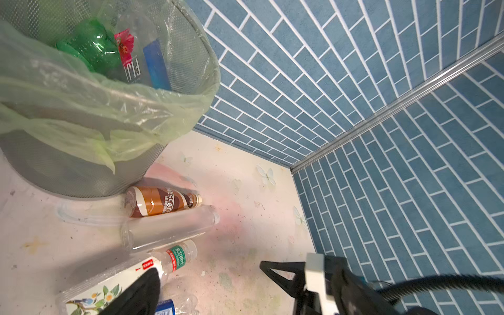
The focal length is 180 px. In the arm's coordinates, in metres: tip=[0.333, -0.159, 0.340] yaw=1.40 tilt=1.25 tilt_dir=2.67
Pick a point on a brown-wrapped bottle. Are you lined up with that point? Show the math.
Brown-wrapped bottle: at (147, 201)
Where the gripper would land if lowered straight down: (110, 308)
Offset right in the image ~ -0.010 m (measured in the arm's xy plane; from this camera angle, the point appears right of the landing spot)
Offset up in the image ~ 0.153 m
Image right, in the arm's axes = (cos(yaw), sin(yaw)) = (cos(1.40), sin(1.40)) = (0.170, 0.985)
Image up, in the arm's axes = (-sin(yaw), cos(yaw)) = (-0.985, 0.170)
Move = offset right * image right + offset up * image up = -0.010 * (0.170, 0.985) + 0.153 * (-0.985, 0.170) = (-0.152, 0.016) m
Target = tip + move = (0.333, -0.159) + (-0.152, 0.016) = (0.181, -0.143) m
Length of the move = sqrt((-0.152)**2 + 0.016**2) = 0.153 m
Lined up (within 0.02 m)? 0.153 >= 0.02, so no
